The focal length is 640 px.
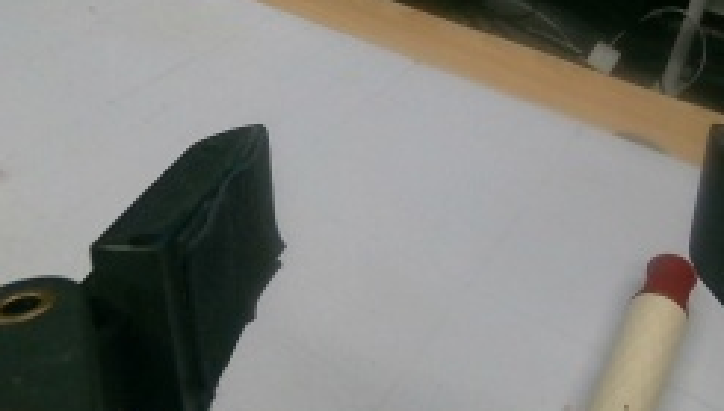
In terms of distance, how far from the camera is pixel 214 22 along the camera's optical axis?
1.521 feet

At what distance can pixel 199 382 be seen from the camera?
7.7 cm

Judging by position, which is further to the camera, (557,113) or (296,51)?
(296,51)

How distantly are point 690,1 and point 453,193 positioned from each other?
1.461m

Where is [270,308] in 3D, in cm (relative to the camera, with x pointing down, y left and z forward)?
(4.3, 3.8, 28.3)

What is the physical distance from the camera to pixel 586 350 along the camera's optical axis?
26.5cm

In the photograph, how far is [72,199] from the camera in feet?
1.088

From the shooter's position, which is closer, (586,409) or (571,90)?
(586,409)

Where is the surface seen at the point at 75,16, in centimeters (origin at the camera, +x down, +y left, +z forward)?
(-13.5, 20.1, 46.7)

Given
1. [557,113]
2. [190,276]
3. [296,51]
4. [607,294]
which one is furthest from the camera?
[296,51]

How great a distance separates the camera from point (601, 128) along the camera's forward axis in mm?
404

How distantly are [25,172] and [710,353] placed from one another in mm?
337

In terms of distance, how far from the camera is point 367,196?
333 mm

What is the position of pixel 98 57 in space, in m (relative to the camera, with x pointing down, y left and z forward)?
(-0.096, 0.169, 0.429)

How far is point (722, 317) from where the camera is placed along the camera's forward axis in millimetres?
274

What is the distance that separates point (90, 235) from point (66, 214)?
20 millimetres

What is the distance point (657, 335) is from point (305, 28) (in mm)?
320

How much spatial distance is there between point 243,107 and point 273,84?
0.095 feet

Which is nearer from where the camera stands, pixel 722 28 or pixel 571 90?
pixel 571 90

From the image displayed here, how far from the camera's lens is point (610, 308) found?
0.279 meters

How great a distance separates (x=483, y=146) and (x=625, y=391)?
0.172 metres

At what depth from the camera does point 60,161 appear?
352 millimetres

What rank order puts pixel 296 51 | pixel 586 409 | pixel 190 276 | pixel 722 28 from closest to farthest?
pixel 190 276 → pixel 586 409 → pixel 296 51 → pixel 722 28
